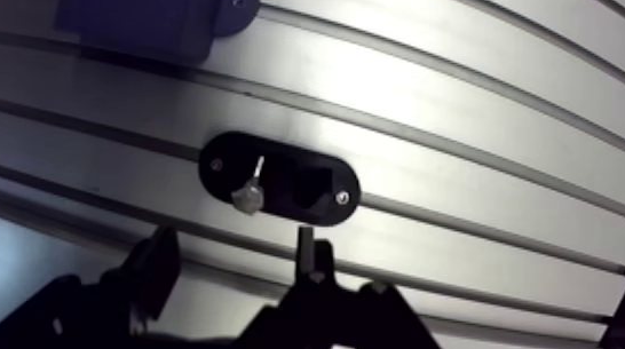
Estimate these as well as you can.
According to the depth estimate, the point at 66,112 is 267 mm from the camera.
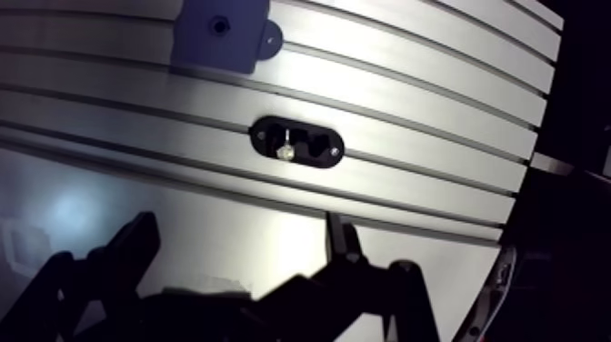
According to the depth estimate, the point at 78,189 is 367 mm from the camera.
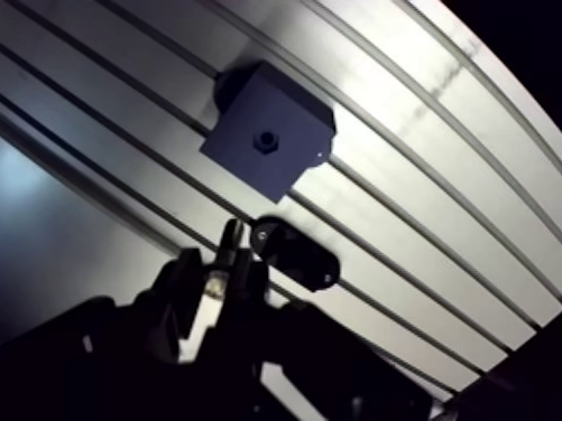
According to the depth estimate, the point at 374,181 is 395 mm from the camera.
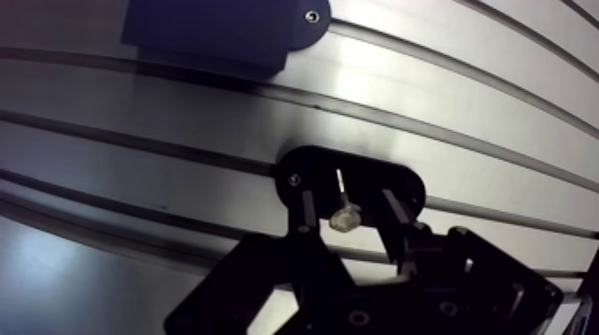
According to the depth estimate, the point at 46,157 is 212 mm from the camera.
